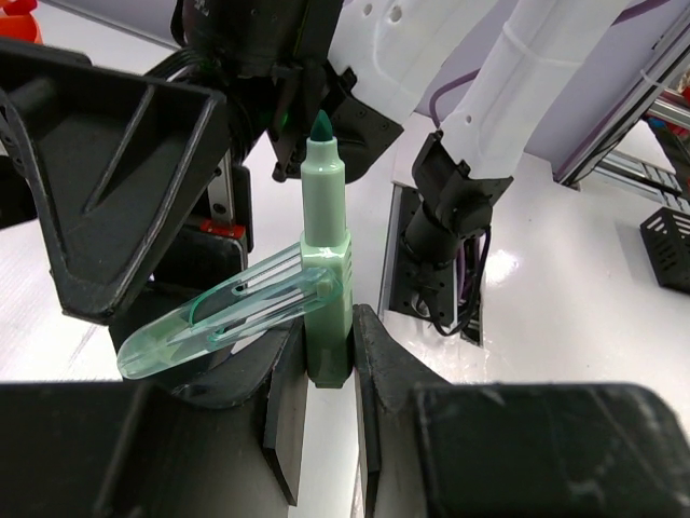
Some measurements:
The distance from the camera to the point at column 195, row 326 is 12.1 cm.
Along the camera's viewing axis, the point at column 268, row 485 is 5.6 cm out.
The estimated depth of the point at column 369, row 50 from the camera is 23.9 cm.
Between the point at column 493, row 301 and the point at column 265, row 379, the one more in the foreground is the point at column 265, row 379.
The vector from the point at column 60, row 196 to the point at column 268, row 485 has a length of 10.5 cm.
